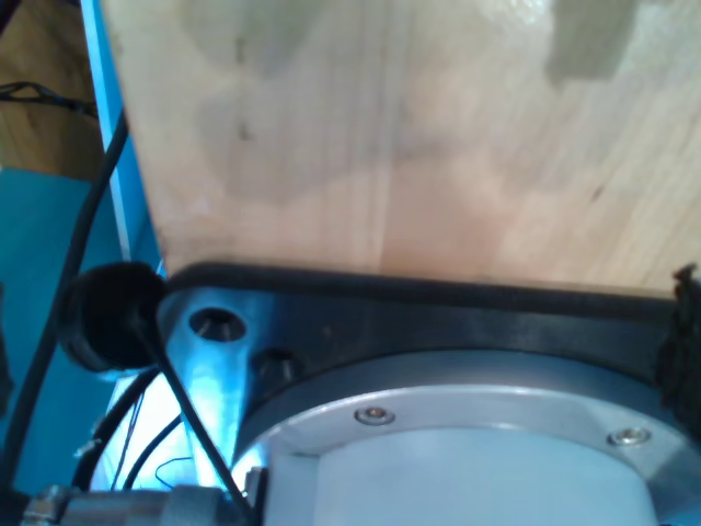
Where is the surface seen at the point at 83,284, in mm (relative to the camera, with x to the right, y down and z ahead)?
(-56, 4, 143)

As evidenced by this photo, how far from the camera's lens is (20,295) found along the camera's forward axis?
1.029 meters

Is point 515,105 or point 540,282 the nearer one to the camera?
point 515,105

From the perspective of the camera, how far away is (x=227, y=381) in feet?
0.495

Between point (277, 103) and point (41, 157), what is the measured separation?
1.232 metres

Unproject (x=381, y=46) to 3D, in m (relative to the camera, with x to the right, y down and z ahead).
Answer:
(0.005, -0.032, 0.097)

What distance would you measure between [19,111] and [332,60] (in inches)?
47.08

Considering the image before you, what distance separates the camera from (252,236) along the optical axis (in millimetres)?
127

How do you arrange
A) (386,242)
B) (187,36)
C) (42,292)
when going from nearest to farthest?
(187,36), (386,242), (42,292)

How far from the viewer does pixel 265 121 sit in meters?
0.108

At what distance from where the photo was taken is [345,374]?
137 millimetres

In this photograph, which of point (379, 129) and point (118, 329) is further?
point (118, 329)

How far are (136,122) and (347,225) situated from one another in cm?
4.0

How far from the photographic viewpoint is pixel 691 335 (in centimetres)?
12.3

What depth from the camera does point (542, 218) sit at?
11.9cm

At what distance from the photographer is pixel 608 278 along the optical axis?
13.0cm

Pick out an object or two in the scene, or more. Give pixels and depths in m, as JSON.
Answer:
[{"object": "grey metal flange", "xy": [498, 407], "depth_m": 0.136}]
